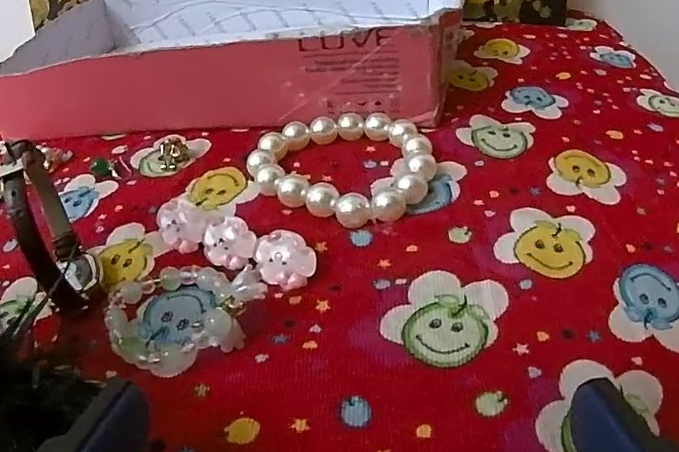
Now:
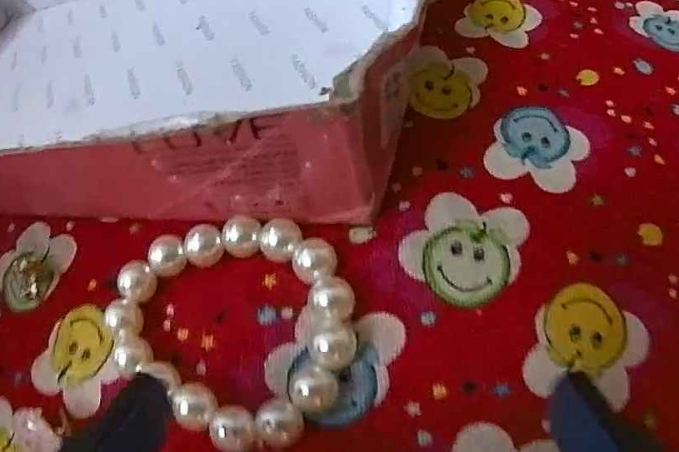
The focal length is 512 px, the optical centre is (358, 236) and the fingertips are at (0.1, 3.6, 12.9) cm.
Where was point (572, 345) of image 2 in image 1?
[575, 173]
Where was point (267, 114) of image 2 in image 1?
[386, 28]
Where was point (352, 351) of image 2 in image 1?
[433, 172]
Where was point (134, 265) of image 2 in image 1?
[272, 134]
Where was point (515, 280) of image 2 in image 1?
[531, 146]
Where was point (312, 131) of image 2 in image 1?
[409, 43]
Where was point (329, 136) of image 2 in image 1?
[419, 47]
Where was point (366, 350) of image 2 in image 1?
[441, 177]
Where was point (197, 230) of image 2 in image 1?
[319, 120]
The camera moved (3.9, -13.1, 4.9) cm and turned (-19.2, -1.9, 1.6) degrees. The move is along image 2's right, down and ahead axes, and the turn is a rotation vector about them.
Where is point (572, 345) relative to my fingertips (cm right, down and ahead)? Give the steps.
In image 1: (575, 173)
Lens distortion: significant, but it mostly cancels in the depth
With the camera's turn undone = (575, 173) rotated by (19.2, 1.9, -1.6) degrees = (616, -26)
Parallax in y = -26 - 345 = -371 px
Pixels from centre = -26 - 236 = -262 px
Depth = (focal length * move down - pixels from centre * move ahead) / parallax = (512 * (-13.1) - (-262) * 4.9) / (-371) = (-6707.2 - (-1283.8)) / (-371) = -5423.4 / (-371) = 14.6 cm
Right of the camera: about 6.7 cm
Down from the camera: about 3.3 cm
From the fingertips = (right, down, depth) - fingertips = (6.7, 3.3, 14.6) - (0.1, 3.6, 12.9) = (6.6, -0.3, 1.7) cm
Between the fingers? no
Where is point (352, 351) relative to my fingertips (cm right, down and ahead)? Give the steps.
In image 1: (433, 172)
Lens distortion: small
With the camera's turn undone = (433, 172) rotated by (19.2, 1.9, -1.6) degrees = (455, -21)
Parallax in y = -21 - 351 = -372 px
Pixels from centre = -21 - 236 = -257 px
Depth = (focal length * move down - pixels from centre * move ahead) / parallax = (512 * (-13.1) - (-257) * 4.9) / (-372) = (-6707.2 - (-1259.3)) / (-372) = -5447.9 / (-372) = 14.6 cm
Right of the camera = (x - centre x) * depth / focal length = (352 - 358) * 14.6 / 512 = -0.2 cm
Down from the camera = (y - centre y) * depth / focal length = (351 - 236) * 14.6 / 512 = 3.3 cm
From the fingertips = (right, down, depth) - fingertips = (-0.2, 3.3, 14.6) - (0.1, 3.6, 12.9) = (-0.3, -0.3, 1.7) cm
Between the fingers? no
